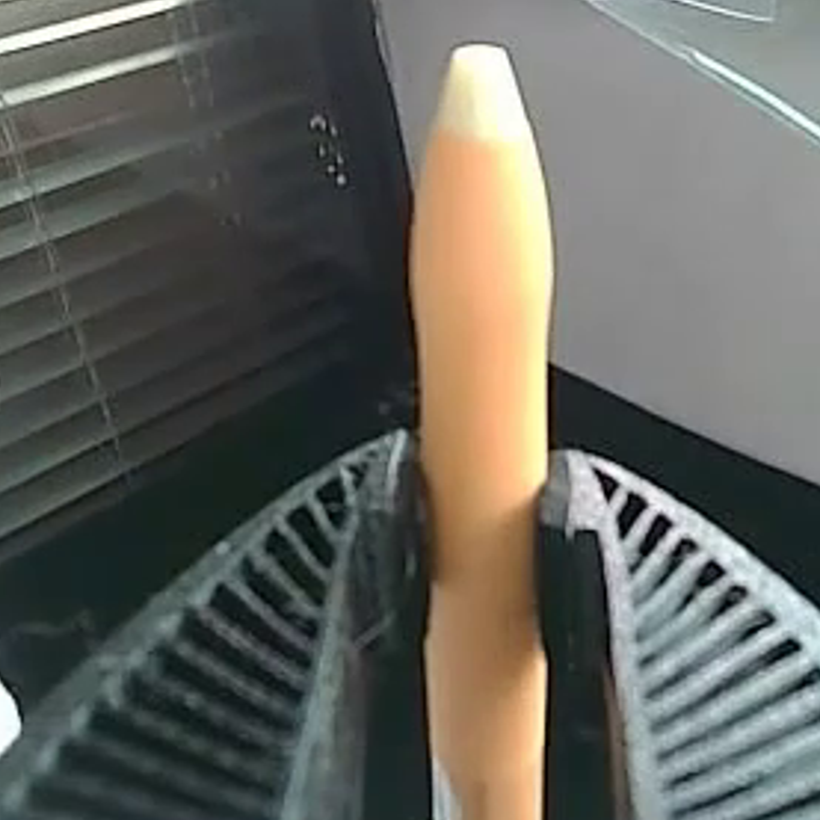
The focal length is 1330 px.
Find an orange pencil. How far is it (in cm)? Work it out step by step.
Location: (484, 241)
Edge pixels: (424, 513), (537, 513)
Size in pixels = 537 - 424 = 113 px
Real size ≈ 1.1 cm
Distance = focal length * real size / size in pixels = 1330 * 1.1 / 113 = 12.9 cm
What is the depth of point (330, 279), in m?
0.89
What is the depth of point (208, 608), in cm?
10.4
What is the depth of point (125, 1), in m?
0.73
